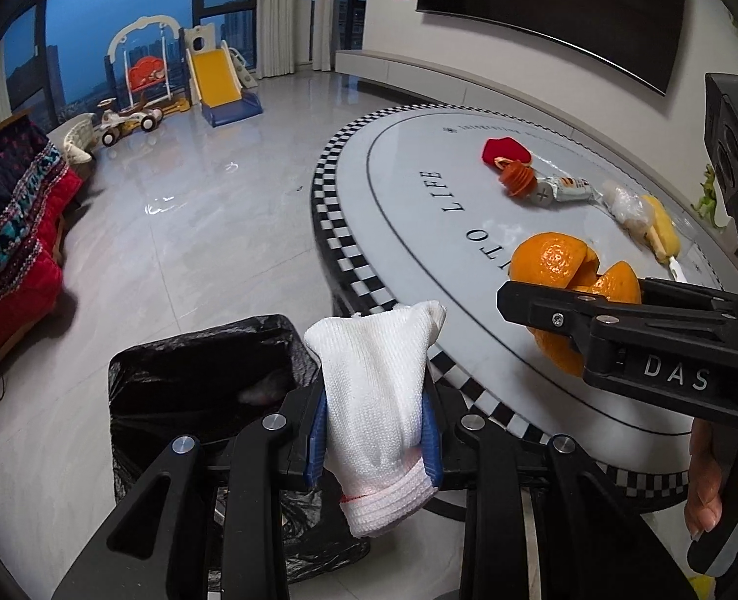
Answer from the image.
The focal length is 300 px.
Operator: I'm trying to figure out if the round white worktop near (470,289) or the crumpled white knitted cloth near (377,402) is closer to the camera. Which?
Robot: the crumpled white knitted cloth
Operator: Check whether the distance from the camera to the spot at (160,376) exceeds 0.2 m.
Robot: yes
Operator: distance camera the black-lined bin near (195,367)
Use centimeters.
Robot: 40.6 cm
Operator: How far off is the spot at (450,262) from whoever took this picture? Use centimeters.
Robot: 22.6 cm
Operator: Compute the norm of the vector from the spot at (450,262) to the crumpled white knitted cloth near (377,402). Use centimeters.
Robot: 15.9 cm
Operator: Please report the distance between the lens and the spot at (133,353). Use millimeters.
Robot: 355 mm
